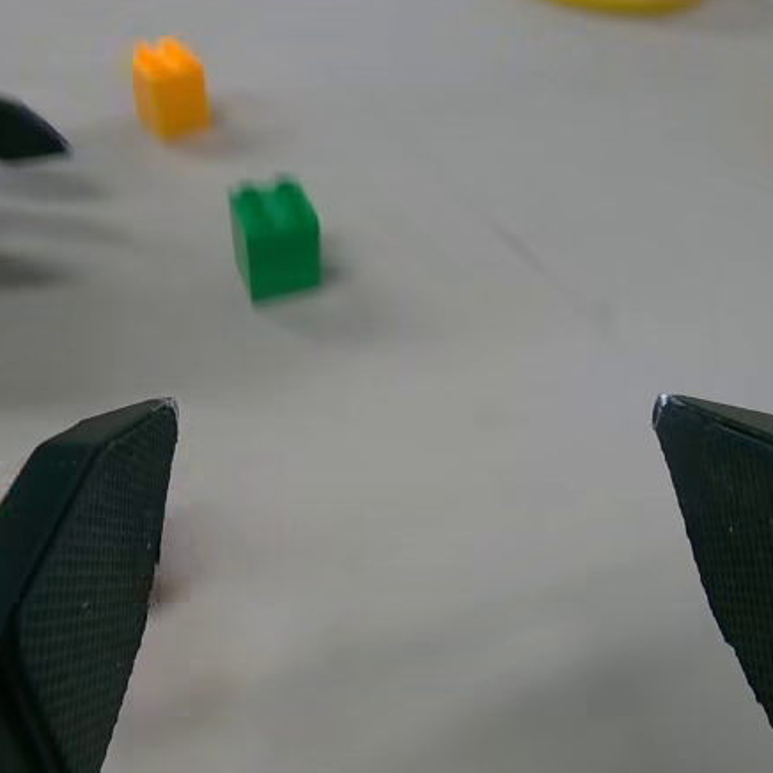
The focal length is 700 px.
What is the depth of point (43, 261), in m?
0.293
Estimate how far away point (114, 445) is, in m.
0.076
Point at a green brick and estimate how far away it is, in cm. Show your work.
Location: (275, 222)
Opposite edges: (267, 186), (286, 292)
Apparent size = sqrt((286 - 267)^2 + (292 - 186)^2) = 108 px
Physical size ≈ 4.3 cm
Distance = focal length * physical size / apparent size = 700 * 4.3 / 108 = 27.9 cm
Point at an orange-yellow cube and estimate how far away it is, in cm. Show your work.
Location: (172, 107)
Opposite edges: (163, 39), (176, 138)
Apparent size = sqrt((176 - 163)^2 + (138 - 39)^2) = 100 px
Physical size ≈ 5.0 cm
Distance = focal length * physical size / apparent size = 700 * 5.0 / 100 = 35.0 cm
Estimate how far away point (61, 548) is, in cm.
6.3
